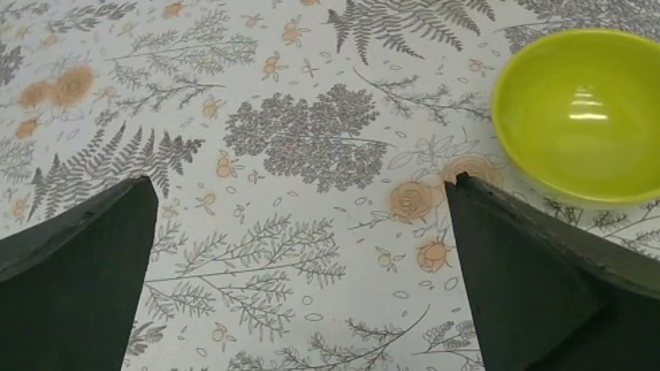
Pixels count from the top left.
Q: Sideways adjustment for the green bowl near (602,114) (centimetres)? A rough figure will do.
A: 18 centimeters to the right
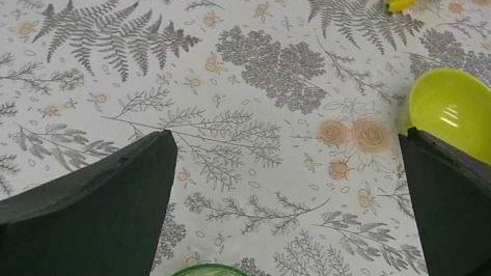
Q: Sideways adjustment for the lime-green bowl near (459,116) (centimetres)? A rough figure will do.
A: 17 centimeters to the right
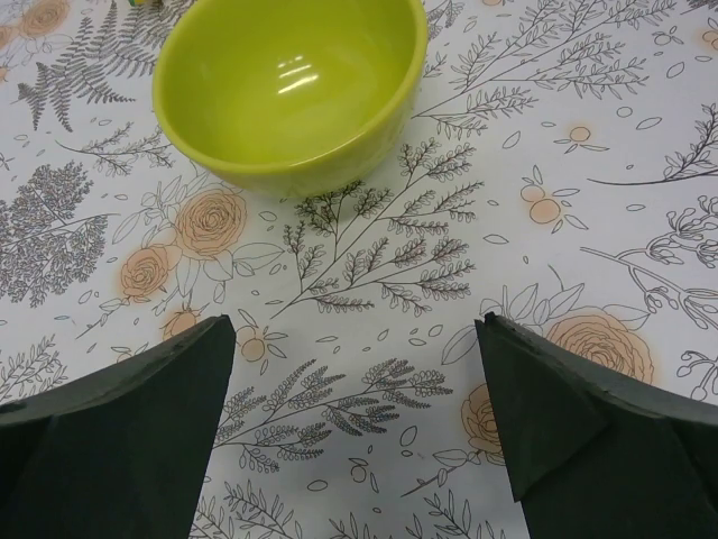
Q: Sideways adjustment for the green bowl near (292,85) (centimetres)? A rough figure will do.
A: 3 centimeters to the left
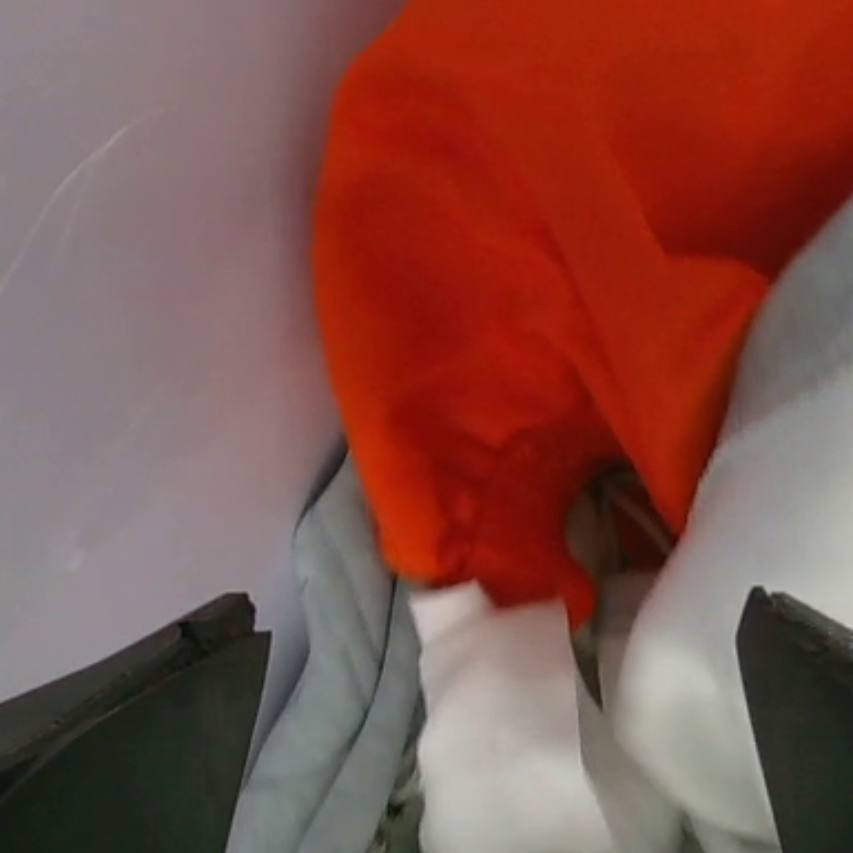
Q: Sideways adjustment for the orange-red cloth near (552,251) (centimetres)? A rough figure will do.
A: 1 centimeter to the right
